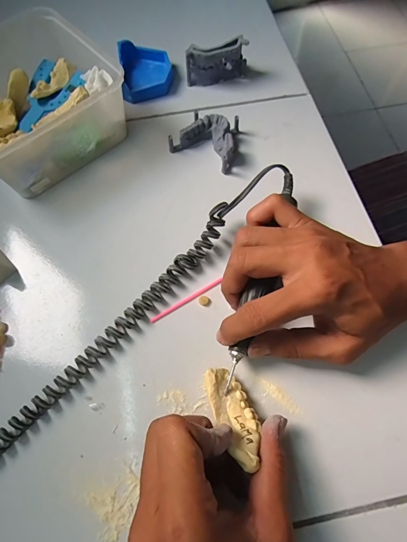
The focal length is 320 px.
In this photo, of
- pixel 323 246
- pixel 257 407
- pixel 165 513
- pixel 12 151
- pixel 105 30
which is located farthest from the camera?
pixel 105 30

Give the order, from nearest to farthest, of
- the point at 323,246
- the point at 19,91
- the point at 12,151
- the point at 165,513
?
the point at 165,513, the point at 323,246, the point at 12,151, the point at 19,91

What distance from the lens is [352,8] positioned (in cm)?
151.6

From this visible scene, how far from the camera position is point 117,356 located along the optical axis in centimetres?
27.0

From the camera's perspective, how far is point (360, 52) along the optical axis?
157.4cm

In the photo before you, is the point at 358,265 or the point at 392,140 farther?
the point at 392,140

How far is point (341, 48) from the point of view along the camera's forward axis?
150.1 cm

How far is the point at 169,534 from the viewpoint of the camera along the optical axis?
0.156 m

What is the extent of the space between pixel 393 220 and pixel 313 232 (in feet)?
3.742

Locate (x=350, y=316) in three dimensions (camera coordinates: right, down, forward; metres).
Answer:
(0.098, 0.030, 0.217)

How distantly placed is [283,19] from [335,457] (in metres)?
2.091

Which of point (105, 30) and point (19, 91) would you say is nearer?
point (19, 91)

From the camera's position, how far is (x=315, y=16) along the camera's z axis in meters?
1.566

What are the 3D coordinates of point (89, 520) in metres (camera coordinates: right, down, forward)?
(-0.079, 0.173, 0.225)

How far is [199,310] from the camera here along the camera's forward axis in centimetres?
28.4

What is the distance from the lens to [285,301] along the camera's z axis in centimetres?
21.2

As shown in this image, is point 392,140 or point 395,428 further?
point 392,140

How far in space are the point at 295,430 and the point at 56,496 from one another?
7.07 inches

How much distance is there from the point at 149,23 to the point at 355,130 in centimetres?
108.5

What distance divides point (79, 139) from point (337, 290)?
10.93 inches

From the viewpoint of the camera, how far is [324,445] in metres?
0.242

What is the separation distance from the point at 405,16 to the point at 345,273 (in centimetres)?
200.8

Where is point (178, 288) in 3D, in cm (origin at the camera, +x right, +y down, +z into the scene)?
(-2.3, 1.6, 29.3)
